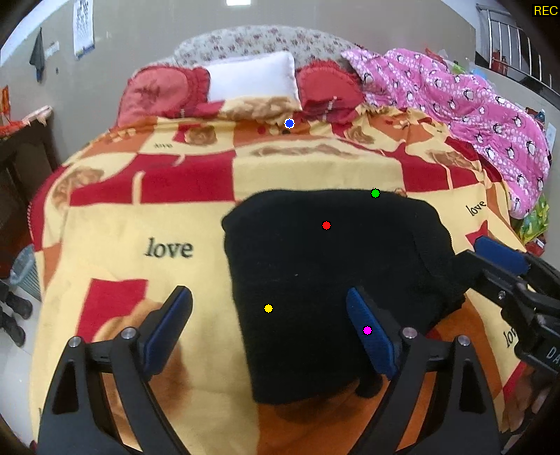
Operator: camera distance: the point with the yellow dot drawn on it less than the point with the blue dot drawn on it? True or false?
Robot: true
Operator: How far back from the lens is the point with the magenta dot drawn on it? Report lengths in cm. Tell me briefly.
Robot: Depth: 8.2 cm.
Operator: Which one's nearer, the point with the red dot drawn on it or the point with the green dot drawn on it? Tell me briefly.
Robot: Looks like the point with the red dot drawn on it.
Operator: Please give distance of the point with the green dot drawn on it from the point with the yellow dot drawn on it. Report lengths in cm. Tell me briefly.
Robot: Just about 14.2 cm.
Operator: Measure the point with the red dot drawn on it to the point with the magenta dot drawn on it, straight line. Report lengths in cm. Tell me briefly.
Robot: roughly 8.7 cm
